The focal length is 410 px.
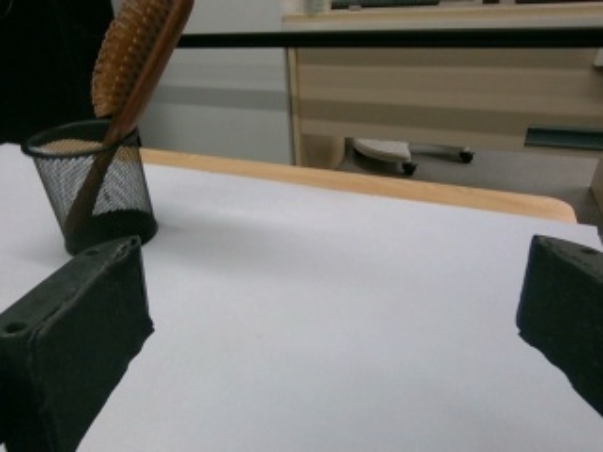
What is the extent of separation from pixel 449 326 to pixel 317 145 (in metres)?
1.549

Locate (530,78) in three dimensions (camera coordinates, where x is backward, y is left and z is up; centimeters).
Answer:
(-118.8, -66.5, 43.0)

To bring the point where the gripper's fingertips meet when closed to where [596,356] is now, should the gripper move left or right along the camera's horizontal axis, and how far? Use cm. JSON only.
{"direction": "right", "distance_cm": 4.7}

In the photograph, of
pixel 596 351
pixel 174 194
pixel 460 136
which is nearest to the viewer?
pixel 596 351

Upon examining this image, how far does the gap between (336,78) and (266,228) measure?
3.829ft

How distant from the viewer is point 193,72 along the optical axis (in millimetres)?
1588

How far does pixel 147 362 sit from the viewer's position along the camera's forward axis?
0.811 ft

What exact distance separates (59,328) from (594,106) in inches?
56.75

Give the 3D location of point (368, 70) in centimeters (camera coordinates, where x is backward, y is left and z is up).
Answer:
(-136.0, -22.2, 51.7)

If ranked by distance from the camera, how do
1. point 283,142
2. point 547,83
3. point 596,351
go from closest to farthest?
point 596,351 < point 547,83 < point 283,142

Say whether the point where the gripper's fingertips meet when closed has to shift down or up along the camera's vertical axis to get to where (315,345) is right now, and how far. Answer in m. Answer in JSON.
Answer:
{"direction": "down", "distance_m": 0.068}

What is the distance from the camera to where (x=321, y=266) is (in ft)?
1.073

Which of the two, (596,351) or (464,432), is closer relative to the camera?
(596,351)

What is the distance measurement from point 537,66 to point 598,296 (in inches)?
52.79

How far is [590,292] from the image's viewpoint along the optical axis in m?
0.076

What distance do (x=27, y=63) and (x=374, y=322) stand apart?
1.667 metres

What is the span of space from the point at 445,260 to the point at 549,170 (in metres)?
1.924

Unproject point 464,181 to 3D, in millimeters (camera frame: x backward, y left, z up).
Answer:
(-1859, -738, 200)

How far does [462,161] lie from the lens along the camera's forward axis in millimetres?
2056

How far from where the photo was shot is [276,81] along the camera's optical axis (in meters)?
1.483

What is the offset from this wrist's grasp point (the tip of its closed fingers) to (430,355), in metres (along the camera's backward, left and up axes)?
(-0.132, -0.069, -0.070)

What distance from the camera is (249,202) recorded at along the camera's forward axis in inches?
16.96

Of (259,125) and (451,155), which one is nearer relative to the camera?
(259,125)

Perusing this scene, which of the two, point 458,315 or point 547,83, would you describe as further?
point 547,83

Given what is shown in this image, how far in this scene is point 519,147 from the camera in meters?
1.298

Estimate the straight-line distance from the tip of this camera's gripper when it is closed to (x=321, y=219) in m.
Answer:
0.282

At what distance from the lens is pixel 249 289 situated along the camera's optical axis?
0.306 meters
